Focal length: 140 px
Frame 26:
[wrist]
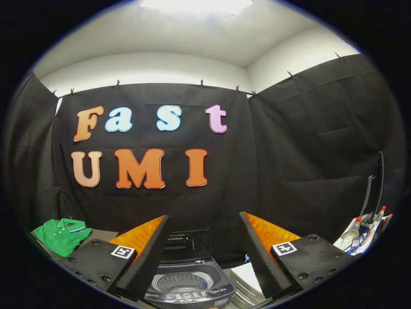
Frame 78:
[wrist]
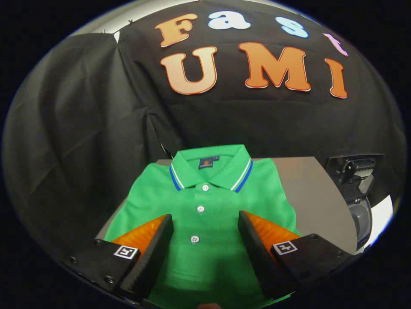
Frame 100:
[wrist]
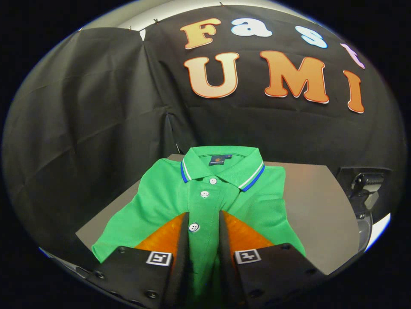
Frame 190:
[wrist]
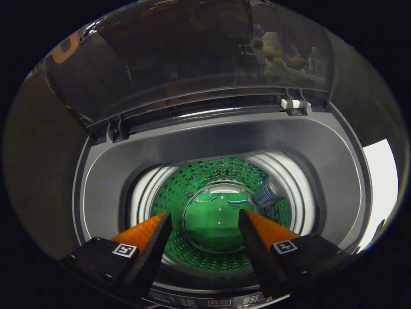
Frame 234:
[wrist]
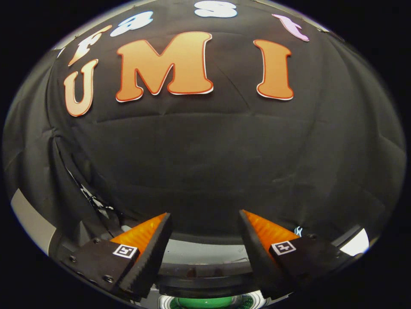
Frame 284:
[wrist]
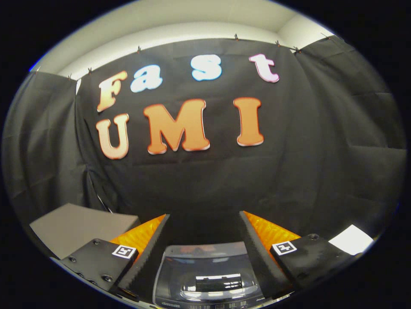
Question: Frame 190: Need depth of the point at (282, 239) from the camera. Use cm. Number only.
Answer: 7.6

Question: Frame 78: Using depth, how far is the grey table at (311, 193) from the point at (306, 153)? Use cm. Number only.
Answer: 78.8

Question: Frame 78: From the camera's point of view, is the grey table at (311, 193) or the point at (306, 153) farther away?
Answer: point at (306, 153)

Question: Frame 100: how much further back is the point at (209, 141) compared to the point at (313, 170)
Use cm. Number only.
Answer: 76.0

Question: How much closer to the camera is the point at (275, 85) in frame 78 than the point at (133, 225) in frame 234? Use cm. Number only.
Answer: 44.0

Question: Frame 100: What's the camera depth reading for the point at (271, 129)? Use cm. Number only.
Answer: 76.5

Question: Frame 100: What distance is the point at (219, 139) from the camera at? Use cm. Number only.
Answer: 96.7

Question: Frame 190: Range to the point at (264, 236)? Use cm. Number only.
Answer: 8.5

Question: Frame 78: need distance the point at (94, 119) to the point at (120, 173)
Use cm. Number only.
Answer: 41.9

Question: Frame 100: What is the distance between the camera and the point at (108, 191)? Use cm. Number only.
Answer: 67.0

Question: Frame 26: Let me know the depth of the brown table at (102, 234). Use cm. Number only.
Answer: 38.5

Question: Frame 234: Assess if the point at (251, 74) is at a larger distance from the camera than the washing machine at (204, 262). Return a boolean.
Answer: false

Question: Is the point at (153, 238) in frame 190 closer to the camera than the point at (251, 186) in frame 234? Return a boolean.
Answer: true

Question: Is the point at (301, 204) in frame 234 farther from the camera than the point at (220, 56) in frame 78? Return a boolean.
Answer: true

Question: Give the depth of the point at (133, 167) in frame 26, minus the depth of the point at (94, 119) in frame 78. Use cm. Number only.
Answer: 39.3

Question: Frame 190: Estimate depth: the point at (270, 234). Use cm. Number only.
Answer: 8.7

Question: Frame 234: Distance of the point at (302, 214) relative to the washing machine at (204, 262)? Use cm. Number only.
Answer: 84.4

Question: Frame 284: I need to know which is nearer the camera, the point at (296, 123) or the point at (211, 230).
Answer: point at (296, 123)

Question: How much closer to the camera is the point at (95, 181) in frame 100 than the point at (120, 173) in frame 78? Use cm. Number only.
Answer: 17.2

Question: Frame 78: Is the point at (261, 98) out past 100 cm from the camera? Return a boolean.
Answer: false

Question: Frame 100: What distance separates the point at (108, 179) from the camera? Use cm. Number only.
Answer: 67.7

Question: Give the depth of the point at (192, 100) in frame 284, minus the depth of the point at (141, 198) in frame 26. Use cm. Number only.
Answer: -15.1

